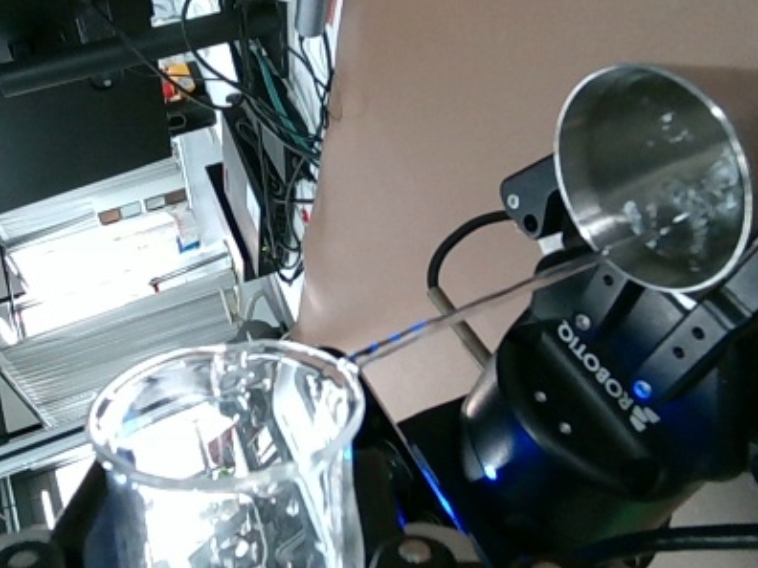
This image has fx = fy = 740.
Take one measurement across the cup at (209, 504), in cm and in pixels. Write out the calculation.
True size ≈ 4.4 cm
Opposite edges: (113, 504), (355, 504)
Apparent size = 355 − 113 = 242 px
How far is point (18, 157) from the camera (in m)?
0.977
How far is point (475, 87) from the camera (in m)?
0.484
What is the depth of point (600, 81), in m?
0.142
